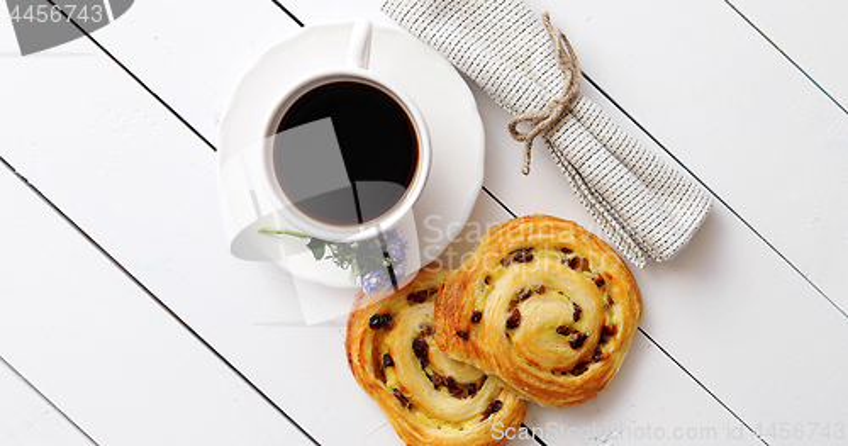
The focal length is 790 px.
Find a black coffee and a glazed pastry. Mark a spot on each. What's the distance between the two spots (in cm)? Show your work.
Black coffee: at (345, 153), depth ≈ 42.1 cm
Glazed pastry: at (541, 309), depth ≈ 46.1 cm
Offset across the image ≈ 14.2 cm
Depth offset = 46.1 - 42.1 = 4.0 cm
Straight-line distance = sqrt(offset across the image^2 + depth offset^2) = sqrt(14.2^2 + 4.0^2) = 14.8 cm
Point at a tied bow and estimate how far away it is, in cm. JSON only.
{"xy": [557, 102], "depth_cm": 46.8}
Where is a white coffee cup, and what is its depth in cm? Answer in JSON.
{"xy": [357, 77], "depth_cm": 40.8}
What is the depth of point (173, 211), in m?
0.503
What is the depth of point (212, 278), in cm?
50.7
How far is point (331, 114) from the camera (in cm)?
41.8
